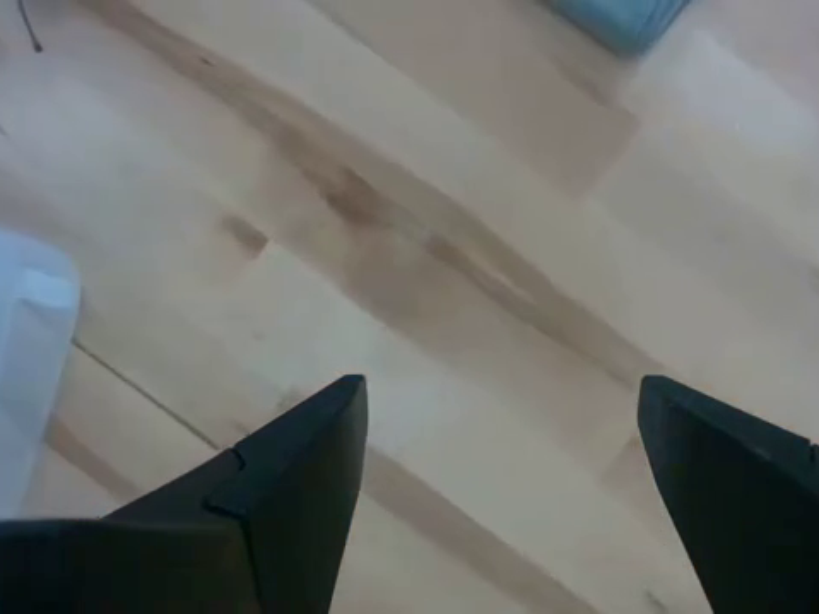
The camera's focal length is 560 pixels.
Prompt: how far left-right is the blue-grey cloth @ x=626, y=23 relative to the hand
Answer in centimeters. Round it. Use a full sentence.
Response: The left-right offset of the blue-grey cloth with respect to the end effector is 5 cm right.

Prompt: How far in the gripper's pointing direction does the blue-grey cloth lie beyond the fingertips, in centimeters? Round it. Use a full sentence.
Response: The axial distance from the jaws to the blue-grey cloth is 14 cm.

Prompt: Up or down in my own frame, to aim at the blue-grey cloth? Use a full sentence.
Response: Pointing the TCP at the blue-grey cloth means moving it in the image up.

